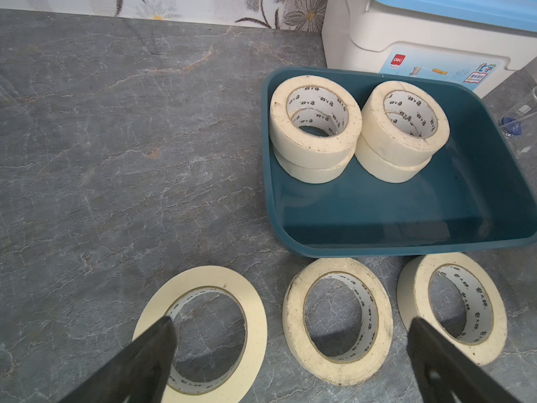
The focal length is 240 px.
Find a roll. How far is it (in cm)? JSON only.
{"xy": [348, 369], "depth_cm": 22.4}
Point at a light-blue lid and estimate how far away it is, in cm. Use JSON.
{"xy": [536, 7], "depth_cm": 30.0}
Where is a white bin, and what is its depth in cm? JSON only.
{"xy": [470, 32], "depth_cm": 30.8}
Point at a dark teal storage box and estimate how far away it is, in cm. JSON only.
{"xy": [467, 205], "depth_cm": 37.2}
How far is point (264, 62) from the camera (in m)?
0.432
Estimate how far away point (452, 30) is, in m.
0.304
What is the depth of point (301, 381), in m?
0.244
